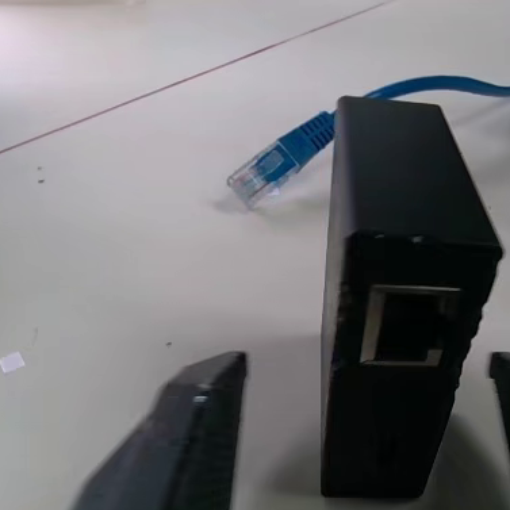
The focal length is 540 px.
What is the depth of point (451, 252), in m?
0.07
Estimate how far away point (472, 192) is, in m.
0.08
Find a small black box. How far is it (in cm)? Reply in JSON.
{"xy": [414, 253], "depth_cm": 7.2}
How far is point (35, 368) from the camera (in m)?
0.12
